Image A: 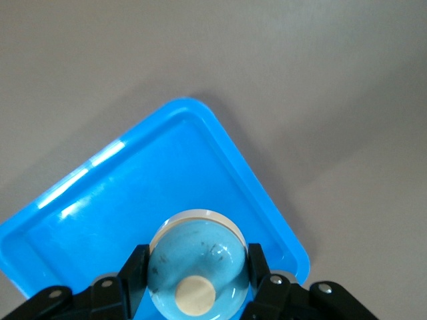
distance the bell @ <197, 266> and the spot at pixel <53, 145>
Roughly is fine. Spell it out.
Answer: Twenty-eight centimetres.
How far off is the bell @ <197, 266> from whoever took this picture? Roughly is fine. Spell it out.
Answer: Thirteen centimetres.
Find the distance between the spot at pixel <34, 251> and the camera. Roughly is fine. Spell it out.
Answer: Thirty-three centimetres.
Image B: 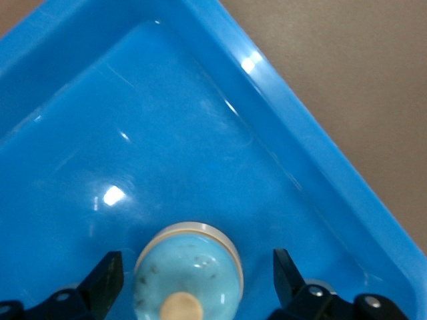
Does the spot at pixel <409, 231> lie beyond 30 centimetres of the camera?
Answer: No.
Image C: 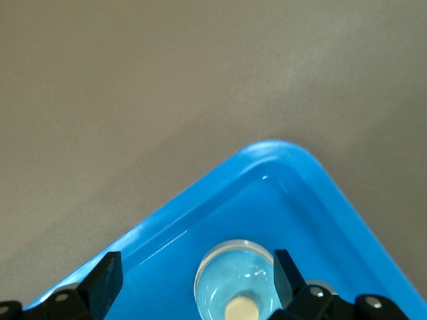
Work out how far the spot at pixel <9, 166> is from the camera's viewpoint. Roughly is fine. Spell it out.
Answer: Twenty-one centimetres.
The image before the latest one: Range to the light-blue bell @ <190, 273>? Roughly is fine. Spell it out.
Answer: Thirteen centimetres.
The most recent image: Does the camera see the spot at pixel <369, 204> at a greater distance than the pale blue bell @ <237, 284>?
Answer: Yes.
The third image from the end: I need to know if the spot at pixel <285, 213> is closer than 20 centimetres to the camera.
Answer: No.
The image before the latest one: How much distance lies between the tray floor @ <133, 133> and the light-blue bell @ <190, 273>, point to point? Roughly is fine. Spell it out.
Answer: Nine centimetres.
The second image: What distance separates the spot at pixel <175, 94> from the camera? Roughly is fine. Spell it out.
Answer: Sixteen centimetres.
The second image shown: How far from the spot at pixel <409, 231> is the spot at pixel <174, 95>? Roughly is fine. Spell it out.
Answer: Seventeen centimetres.
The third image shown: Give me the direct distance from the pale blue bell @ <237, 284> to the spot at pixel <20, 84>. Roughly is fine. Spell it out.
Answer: Twenty-three centimetres.
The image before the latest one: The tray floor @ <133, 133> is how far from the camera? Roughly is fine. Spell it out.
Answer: Sixteen centimetres.
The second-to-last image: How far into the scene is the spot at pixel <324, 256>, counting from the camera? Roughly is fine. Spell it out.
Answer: Sixteen centimetres.
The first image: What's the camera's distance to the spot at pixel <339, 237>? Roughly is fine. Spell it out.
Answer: Thirty-two centimetres.
